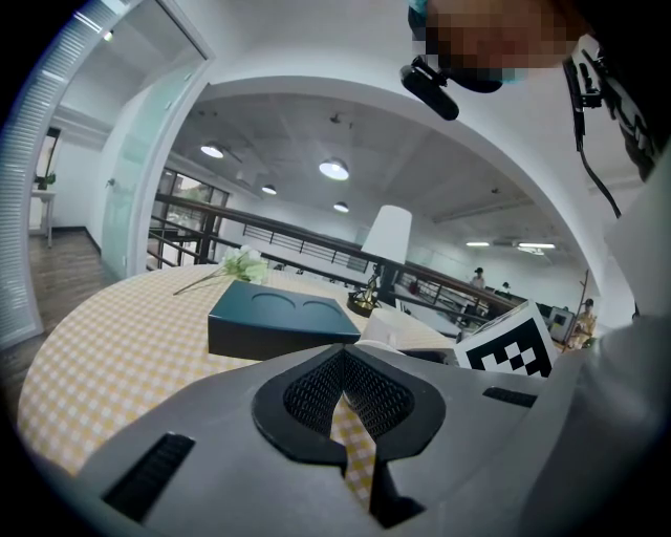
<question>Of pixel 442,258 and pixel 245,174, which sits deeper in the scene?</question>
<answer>pixel 442,258</answer>
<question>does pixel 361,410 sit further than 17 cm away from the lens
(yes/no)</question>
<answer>no</answer>
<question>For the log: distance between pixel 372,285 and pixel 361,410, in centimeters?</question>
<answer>47.9 cm</answer>
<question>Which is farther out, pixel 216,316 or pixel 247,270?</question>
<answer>pixel 247,270</answer>
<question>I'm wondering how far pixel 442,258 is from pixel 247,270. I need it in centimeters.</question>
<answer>647.3 cm</answer>
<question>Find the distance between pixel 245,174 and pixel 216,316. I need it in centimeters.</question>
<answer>496.6 cm</answer>
